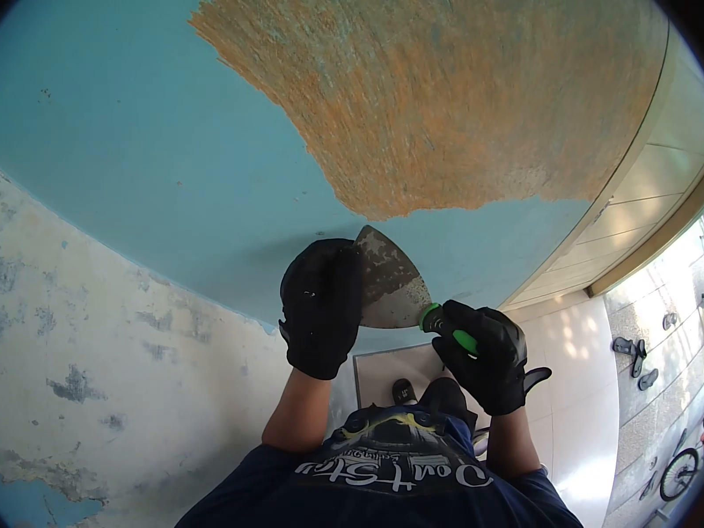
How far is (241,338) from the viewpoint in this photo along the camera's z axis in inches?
18.51

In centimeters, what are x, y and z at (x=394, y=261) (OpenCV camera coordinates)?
(4.1, -0.3, 26.3)

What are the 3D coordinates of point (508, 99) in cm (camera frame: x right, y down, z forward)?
(11.1, -11.4, 13.9)

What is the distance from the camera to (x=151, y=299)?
278 millimetres

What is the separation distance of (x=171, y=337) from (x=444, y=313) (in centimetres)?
34.6

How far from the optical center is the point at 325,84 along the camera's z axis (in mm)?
131

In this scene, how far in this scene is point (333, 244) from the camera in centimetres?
25.8

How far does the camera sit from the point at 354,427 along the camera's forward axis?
43.9cm

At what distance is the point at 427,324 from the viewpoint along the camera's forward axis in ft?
0.882

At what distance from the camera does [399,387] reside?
129.3 cm

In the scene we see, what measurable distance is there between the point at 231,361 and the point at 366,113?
43.7cm

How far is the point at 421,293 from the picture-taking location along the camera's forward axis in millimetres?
268

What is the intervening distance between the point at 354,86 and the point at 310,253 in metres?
0.159

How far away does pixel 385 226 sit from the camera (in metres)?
0.311

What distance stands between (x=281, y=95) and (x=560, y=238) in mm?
452

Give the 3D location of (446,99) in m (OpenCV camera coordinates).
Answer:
(0.063, -0.106, 0.145)

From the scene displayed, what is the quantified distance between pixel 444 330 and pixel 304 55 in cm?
26.8
